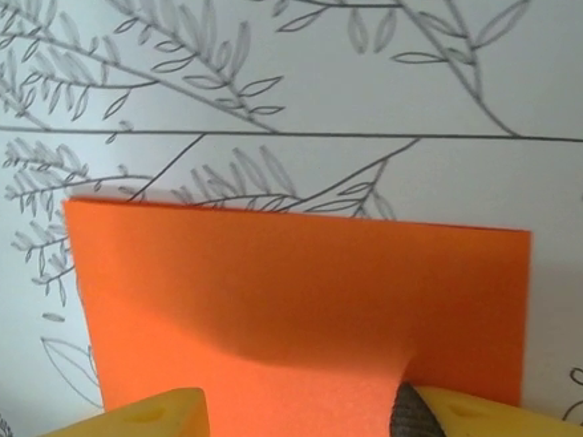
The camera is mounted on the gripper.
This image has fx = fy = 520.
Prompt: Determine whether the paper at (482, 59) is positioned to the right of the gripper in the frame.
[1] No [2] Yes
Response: [2] Yes

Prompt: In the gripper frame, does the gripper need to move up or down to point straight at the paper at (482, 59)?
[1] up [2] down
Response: [1] up

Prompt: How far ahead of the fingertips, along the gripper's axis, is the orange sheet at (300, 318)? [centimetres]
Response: 0.9 centimetres

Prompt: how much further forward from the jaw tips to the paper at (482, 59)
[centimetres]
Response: 0.5 centimetres

